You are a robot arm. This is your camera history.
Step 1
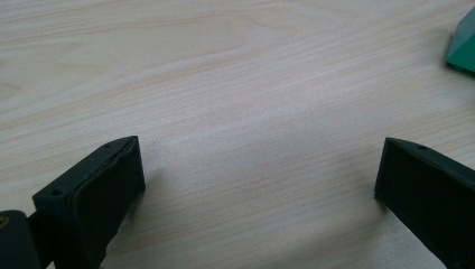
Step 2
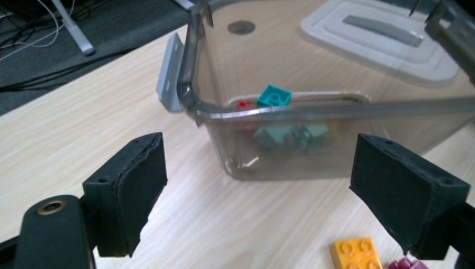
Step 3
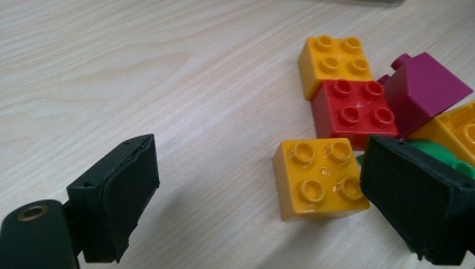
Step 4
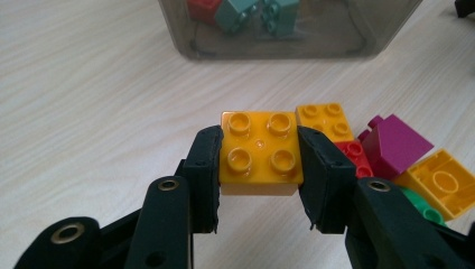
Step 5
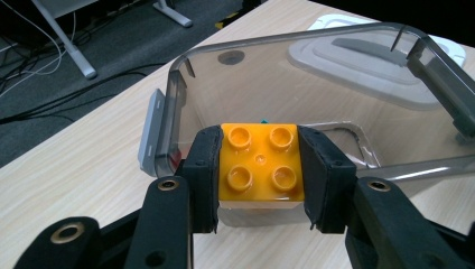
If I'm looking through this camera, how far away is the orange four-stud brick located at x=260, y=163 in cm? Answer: 10 centimetres
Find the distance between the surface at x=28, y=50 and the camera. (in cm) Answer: 179 centimetres
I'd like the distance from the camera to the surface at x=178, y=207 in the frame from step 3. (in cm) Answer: 11 centimetres
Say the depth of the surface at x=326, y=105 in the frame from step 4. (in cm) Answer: 17 centimetres
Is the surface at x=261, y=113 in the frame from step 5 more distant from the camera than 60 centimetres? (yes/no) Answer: no
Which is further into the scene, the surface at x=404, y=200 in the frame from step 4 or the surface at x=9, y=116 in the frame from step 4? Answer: the surface at x=9, y=116 in the frame from step 4
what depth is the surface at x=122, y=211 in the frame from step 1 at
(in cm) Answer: 7 centimetres
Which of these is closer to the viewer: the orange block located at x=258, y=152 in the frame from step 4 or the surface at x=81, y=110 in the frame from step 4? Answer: the orange block located at x=258, y=152 in the frame from step 4
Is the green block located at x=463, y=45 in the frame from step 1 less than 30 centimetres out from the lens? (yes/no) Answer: yes
